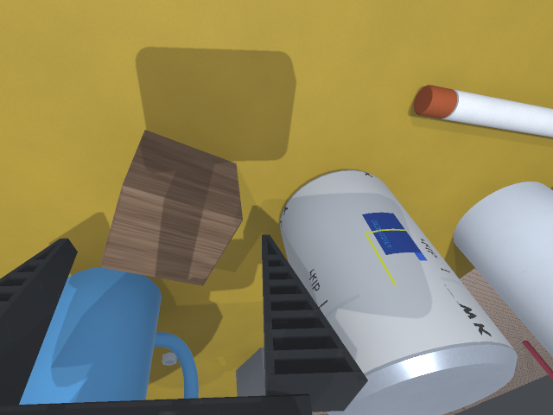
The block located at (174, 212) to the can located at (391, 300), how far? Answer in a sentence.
Taking depth into account, the block located at (174, 212) and the can located at (391, 300) are 88 mm apart.
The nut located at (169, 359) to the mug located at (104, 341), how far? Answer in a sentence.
Taking depth into account, the nut located at (169, 359) and the mug located at (104, 341) are 137 mm apart.
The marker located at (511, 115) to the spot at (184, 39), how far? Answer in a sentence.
Taking depth into account, the marker located at (511, 115) and the spot at (184, 39) are 162 mm apart.
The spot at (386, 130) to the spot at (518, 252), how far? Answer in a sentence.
Taking depth into account, the spot at (386, 130) and the spot at (518, 252) are 115 mm apart.
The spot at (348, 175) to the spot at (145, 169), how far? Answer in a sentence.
Taking depth into account, the spot at (348, 175) and the spot at (145, 169) are 106 mm apart.
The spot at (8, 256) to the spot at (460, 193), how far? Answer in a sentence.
Taking depth into account, the spot at (8, 256) and the spot at (460, 193) are 296 mm apart.
